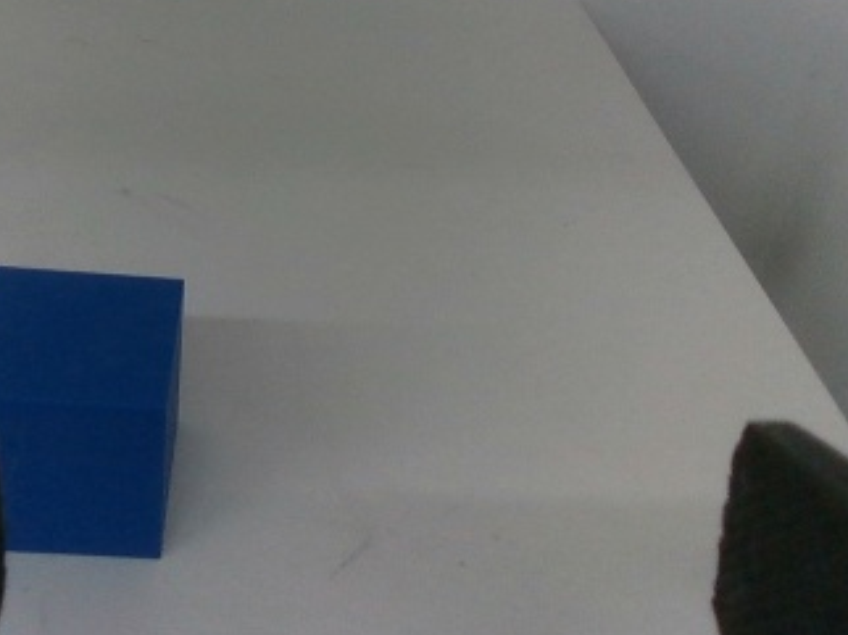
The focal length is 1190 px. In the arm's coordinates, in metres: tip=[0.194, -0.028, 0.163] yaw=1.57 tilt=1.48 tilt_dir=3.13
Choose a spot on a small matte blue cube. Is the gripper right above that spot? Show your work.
Small matte blue cube: at (61, 378)
Going straight down, the gripper lands: below the image
Error right in the image: about -0.056 m
Error up in the image: about 0.135 m
Image right, in the arm's axes = (cos(yaw), sin(yaw)) = (cos(1.57), sin(1.57)) = (0.001, 1.000)
Image up, in the arm's axes = (-sin(yaw), cos(yaw)) = (-1.000, 0.001)
Move = error right * image right + error up * image up = -0.056 * (0.001, 1.000) + 0.135 * (-1.000, 0.001) = (-0.135, -0.056) m
Target = tip + move = (0.194, -0.028) + (-0.135, -0.056) = (0.059, -0.084) m
Length of the move = sqrt((-0.135)^2 + (-0.056)^2) = 0.146 m
Lined up (within 0.02 m)? 0.146 >= 0.02, so no
